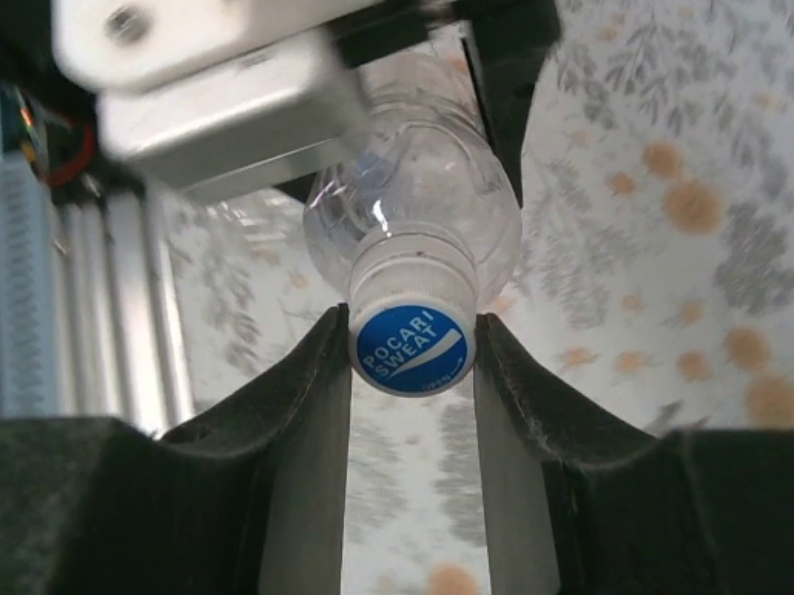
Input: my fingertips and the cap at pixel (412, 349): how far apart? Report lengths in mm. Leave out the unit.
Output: 34
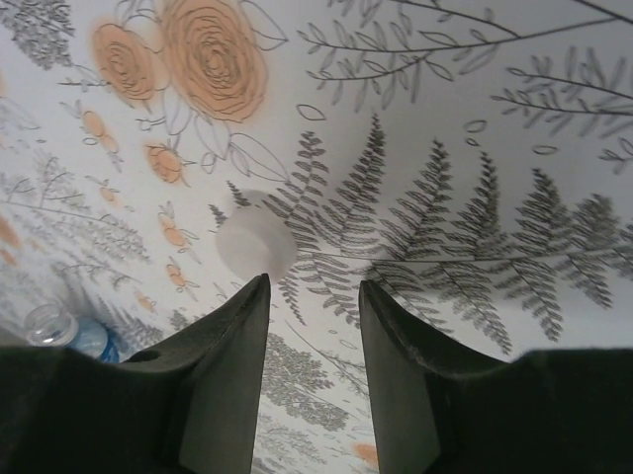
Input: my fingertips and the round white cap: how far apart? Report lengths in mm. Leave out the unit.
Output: 30
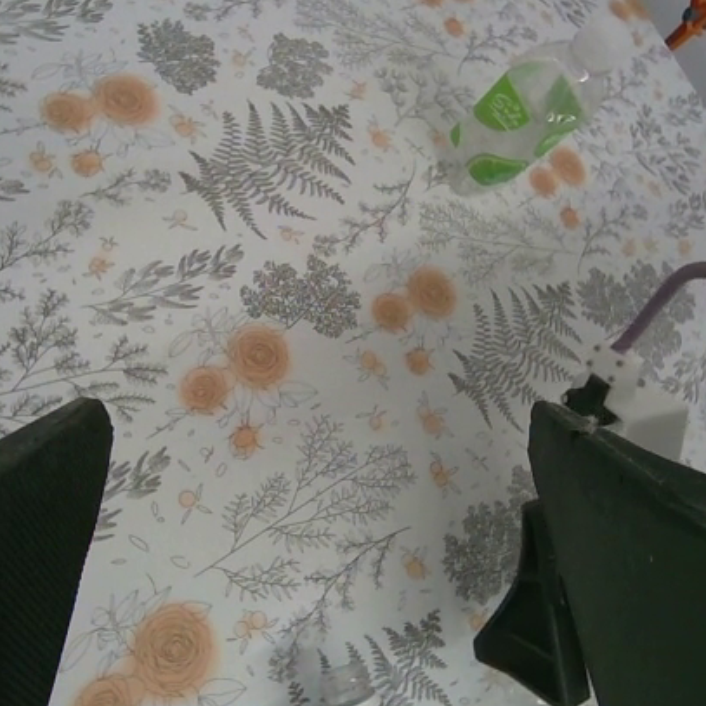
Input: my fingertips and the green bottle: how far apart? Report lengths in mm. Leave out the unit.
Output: 389
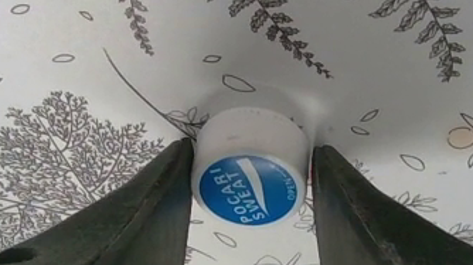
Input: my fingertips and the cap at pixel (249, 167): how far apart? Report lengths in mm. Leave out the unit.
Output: 17
